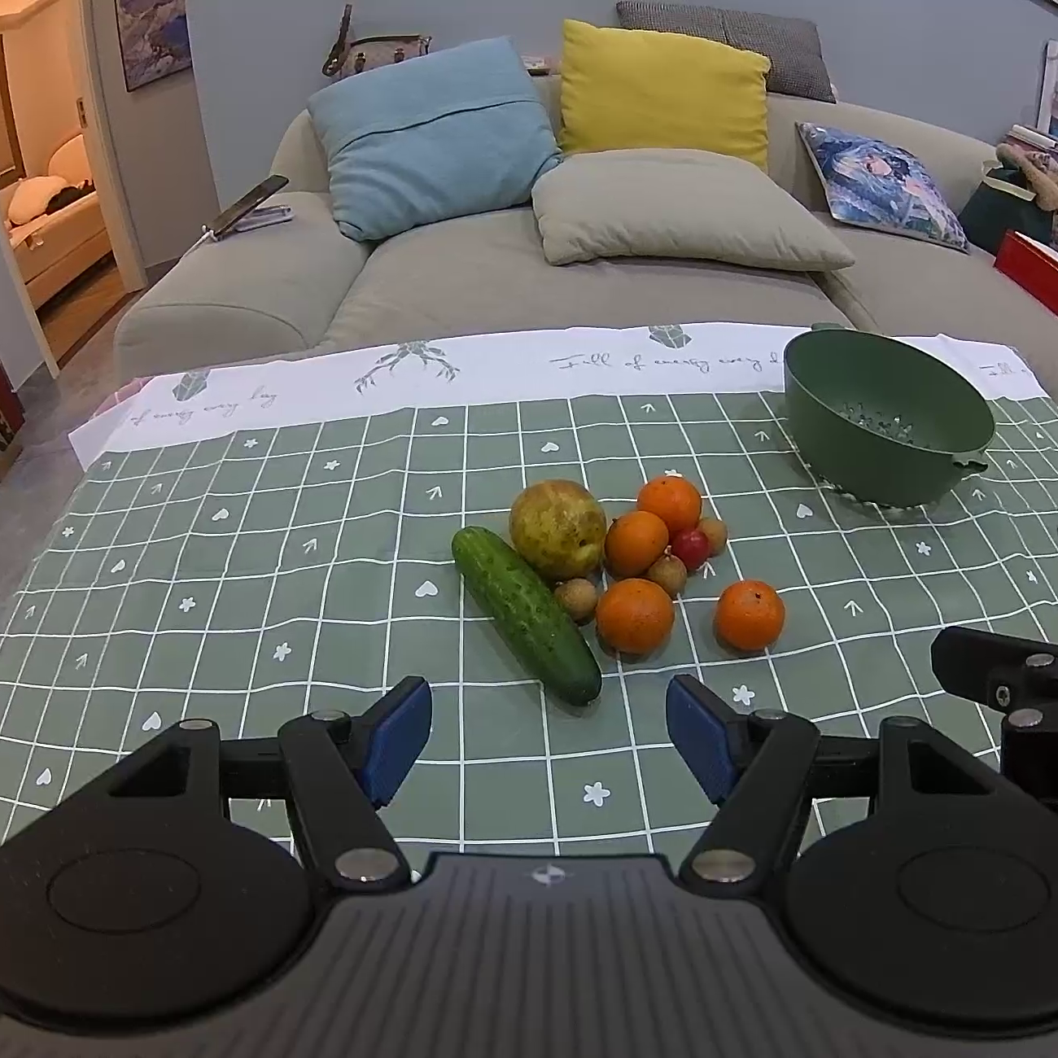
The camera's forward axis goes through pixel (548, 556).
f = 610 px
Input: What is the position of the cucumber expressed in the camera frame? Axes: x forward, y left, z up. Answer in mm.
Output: (361, 25, -25)
